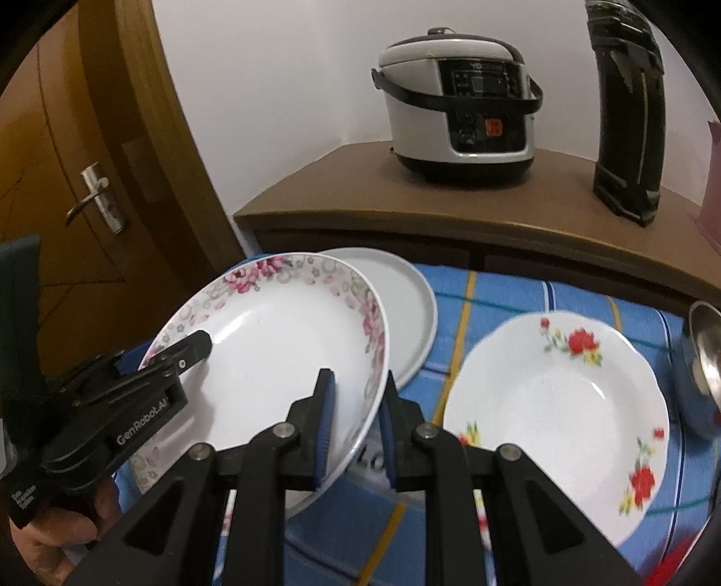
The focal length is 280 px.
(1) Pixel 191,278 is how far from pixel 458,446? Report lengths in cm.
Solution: approx. 54.8 cm
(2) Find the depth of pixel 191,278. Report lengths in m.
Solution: approx. 0.479 m
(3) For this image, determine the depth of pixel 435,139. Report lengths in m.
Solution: approx. 0.266 m
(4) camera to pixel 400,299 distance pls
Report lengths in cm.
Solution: approx. 25.4 cm
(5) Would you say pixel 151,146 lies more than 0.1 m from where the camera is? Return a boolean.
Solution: true
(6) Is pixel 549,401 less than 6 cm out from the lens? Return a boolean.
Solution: false
